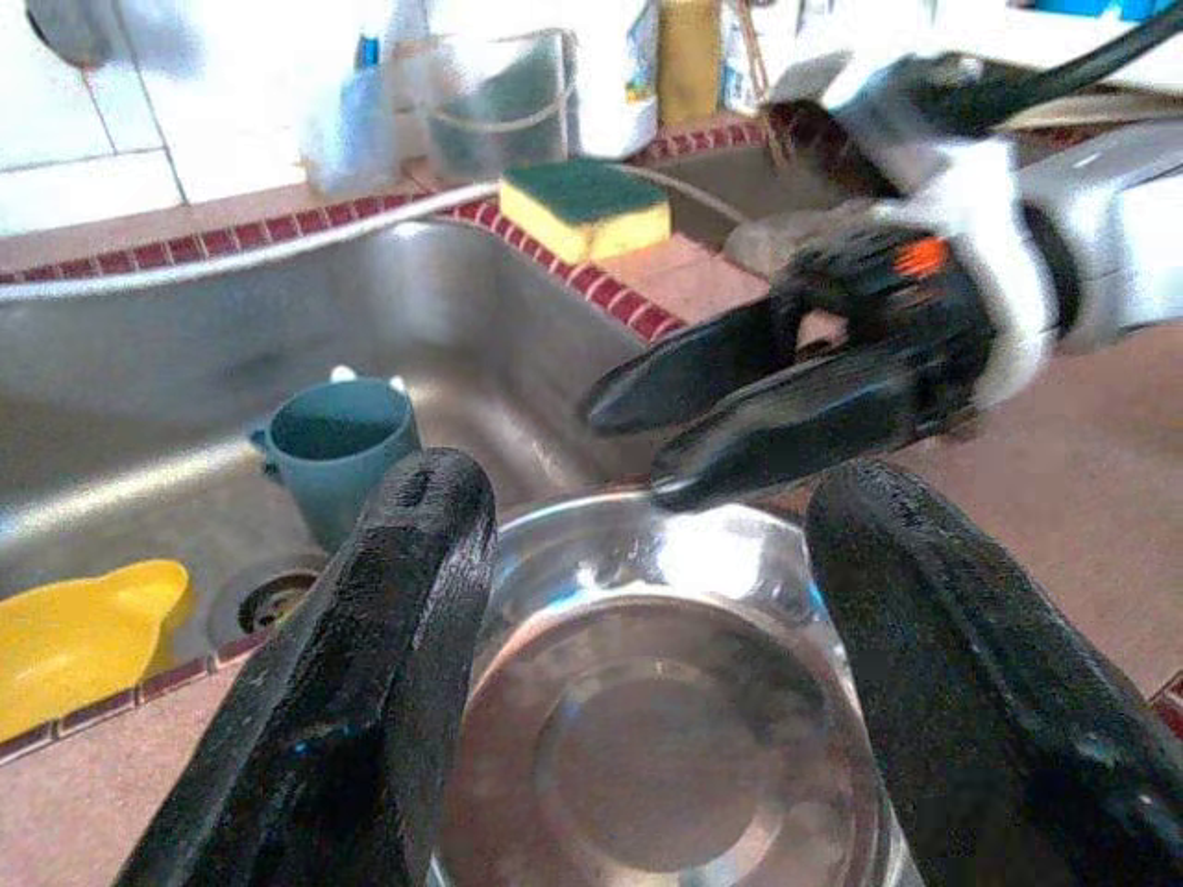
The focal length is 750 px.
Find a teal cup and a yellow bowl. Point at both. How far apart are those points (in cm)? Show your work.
Teal cup: pixel (335, 438), depth ≈ 45.2 cm
Yellow bowl: pixel (80, 638), depth ≈ 35.3 cm
Offset in the image plane ≈ 13.0 cm
Depth offset = 45.2 − 35.3 = 9.9 cm
Total distance = √(offset in the image plane² + depth offset²) = √(13.0² + 9.9²) = 16.3 cm
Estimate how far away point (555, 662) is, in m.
0.214
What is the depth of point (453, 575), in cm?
8.0
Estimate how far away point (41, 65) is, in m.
0.433
